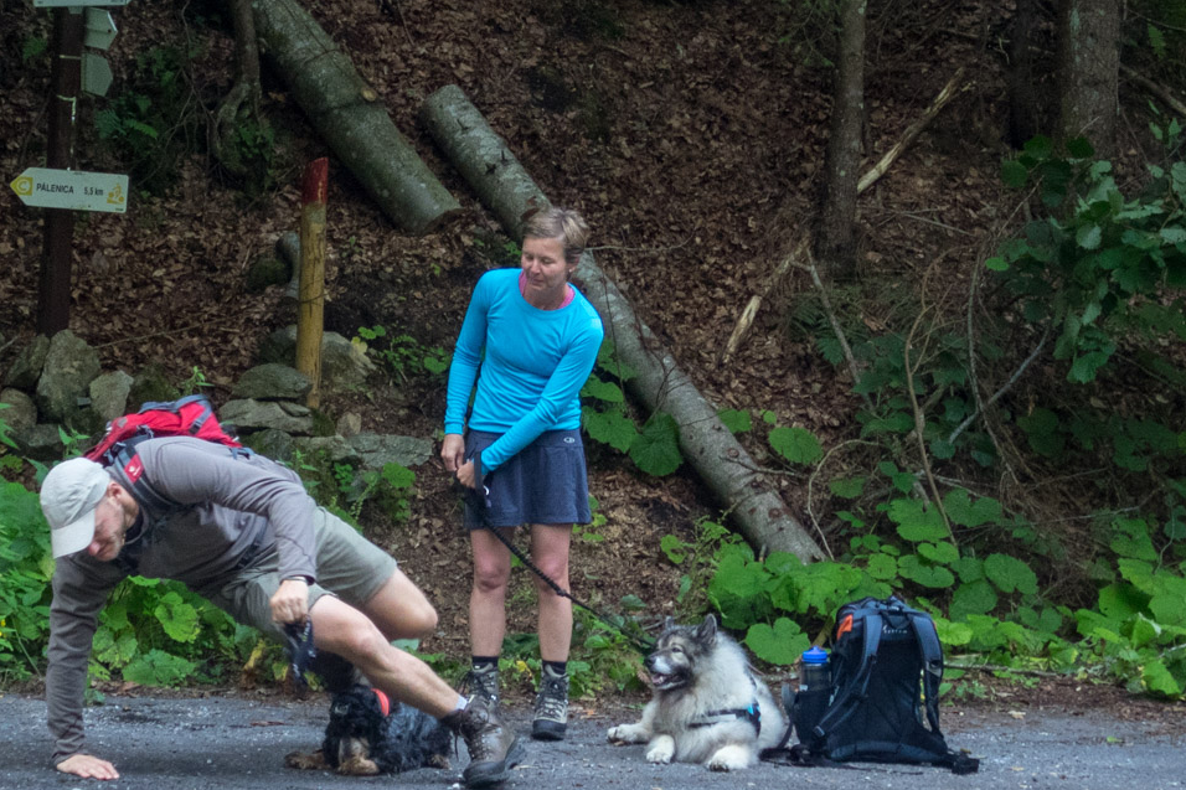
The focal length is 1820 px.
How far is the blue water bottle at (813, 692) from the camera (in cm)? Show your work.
Edges: (820, 646), (807, 750)
Real size ~ 38.4 cm
Size in pixels = sqrt((820 - 807)**2 + (750 - 646)**2) = 105 px
Depth = focal length * real size / size in pixels = 1820 * 38.4 / 105 = 665.6 cm
